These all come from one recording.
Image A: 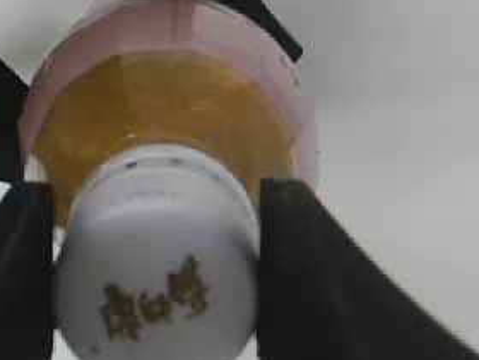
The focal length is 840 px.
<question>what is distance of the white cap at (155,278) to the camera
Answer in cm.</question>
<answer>Roughly 11.3 cm.</answer>
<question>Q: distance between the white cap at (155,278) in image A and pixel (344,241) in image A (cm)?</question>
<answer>Roughly 2.6 cm.</answer>
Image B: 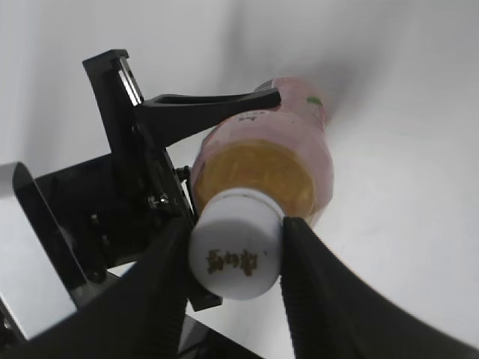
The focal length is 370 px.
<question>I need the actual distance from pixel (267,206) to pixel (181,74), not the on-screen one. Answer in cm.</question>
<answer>Roughly 25.2 cm.</answer>
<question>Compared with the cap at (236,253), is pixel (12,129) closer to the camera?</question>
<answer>No.</answer>
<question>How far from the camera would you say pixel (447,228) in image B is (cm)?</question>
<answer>Roughly 27.9 cm.</answer>
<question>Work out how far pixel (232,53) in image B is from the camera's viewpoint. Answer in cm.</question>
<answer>Roughly 31.5 cm.</answer>
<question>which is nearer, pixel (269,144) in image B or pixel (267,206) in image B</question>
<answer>Pixel (267,206) in image B.</answer>
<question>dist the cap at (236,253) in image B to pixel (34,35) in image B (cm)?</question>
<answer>Roughly 40.2 cm.</answer>
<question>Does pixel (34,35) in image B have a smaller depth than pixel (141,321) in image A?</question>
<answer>No.</answer>
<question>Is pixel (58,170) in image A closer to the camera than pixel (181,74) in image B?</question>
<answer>Yes.</answer>
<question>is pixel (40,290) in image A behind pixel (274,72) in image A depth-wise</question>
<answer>No.</answer>
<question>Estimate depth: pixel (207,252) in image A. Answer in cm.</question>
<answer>Roughly 11.3 cm.</answer>
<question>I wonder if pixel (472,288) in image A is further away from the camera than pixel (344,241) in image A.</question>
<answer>Yes.</answer>
